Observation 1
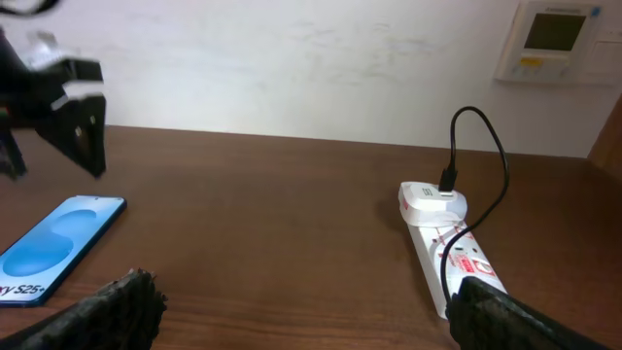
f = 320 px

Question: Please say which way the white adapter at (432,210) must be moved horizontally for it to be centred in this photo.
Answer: left

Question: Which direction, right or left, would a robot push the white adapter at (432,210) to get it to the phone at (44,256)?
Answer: left

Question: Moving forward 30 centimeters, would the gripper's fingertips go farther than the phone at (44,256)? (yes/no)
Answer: yes

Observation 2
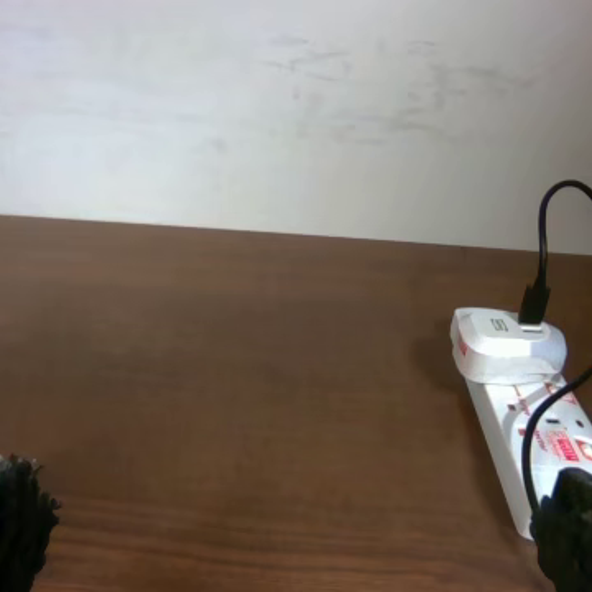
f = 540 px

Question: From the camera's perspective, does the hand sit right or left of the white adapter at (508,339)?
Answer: left

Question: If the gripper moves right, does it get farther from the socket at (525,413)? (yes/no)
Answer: no

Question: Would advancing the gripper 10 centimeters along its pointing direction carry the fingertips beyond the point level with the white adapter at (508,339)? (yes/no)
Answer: no

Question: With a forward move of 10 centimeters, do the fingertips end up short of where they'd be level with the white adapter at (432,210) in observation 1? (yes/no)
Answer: yes

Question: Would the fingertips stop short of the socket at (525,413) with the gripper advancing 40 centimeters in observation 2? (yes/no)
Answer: no

